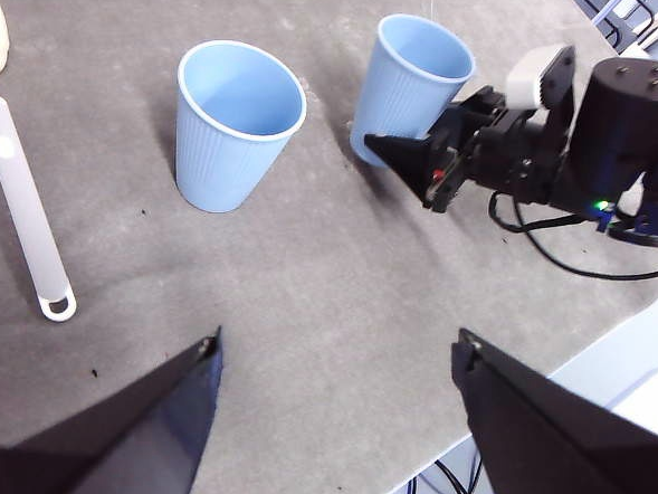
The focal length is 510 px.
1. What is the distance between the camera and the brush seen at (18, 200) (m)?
0.327 m
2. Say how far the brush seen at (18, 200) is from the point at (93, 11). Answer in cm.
21.7 cm
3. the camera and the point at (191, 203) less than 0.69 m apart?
Yes
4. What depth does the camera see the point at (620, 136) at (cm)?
31.0 cm
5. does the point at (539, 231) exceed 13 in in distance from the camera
Yes
